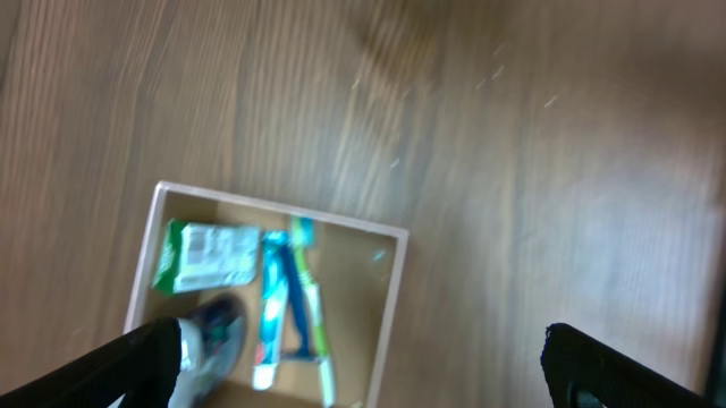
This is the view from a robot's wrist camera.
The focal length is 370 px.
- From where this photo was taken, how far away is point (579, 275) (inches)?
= 13.7
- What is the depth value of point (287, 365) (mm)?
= 362
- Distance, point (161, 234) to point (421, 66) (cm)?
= 27.5
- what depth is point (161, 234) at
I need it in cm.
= 28.2
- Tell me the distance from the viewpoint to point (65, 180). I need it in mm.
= 380
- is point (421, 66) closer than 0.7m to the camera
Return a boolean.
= True
